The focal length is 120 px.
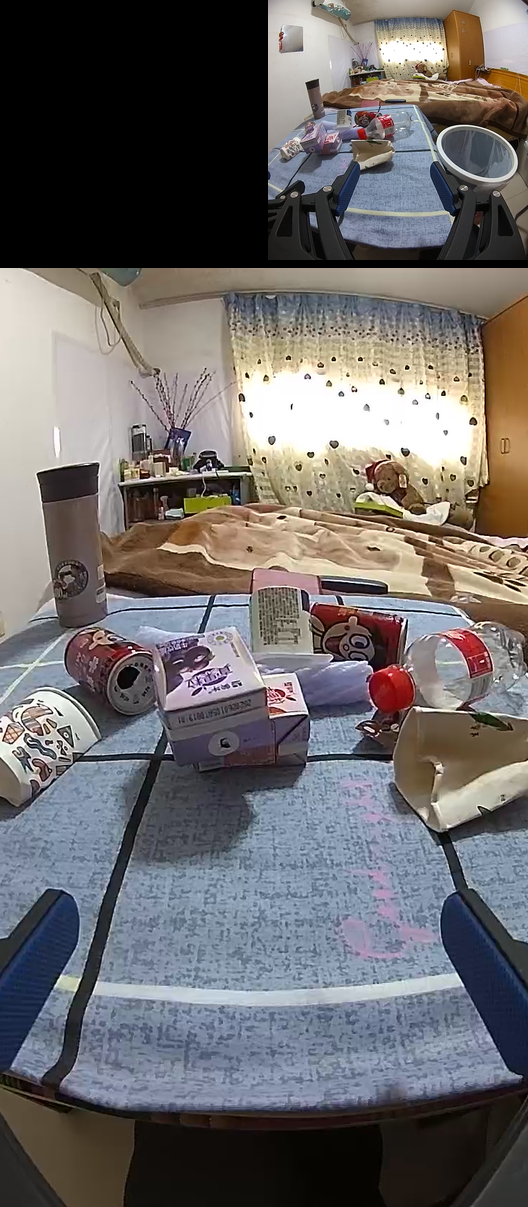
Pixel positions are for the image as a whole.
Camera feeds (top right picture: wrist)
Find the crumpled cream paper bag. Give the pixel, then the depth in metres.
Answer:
(373, 153), 0.243 metres

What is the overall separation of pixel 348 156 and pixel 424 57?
275.9 centimetres

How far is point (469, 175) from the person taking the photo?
0.608 ft

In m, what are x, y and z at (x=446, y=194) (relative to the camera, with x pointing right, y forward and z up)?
(0.034, 0.073, -0.045)

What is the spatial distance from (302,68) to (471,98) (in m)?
1.836

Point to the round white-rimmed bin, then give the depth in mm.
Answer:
(477,154), 360 mm

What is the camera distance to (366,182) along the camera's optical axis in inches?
7.85

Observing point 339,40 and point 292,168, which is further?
point 339,40

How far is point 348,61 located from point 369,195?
2666 millimetres

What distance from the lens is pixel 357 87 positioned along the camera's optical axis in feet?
3.457

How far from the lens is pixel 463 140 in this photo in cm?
36.6

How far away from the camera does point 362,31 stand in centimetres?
209.9

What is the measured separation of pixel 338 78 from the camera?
1892 mm

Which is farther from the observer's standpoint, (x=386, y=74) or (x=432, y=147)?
(x=386, y=74)

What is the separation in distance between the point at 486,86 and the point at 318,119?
1.592 meters

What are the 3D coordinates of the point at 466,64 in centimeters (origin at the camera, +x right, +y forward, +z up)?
(119.0, 166.5, 113.1)

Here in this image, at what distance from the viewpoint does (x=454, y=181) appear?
80 millimetres

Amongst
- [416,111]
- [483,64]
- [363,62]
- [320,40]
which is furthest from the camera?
[363,62]

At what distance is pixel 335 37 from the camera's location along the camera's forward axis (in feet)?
5.026
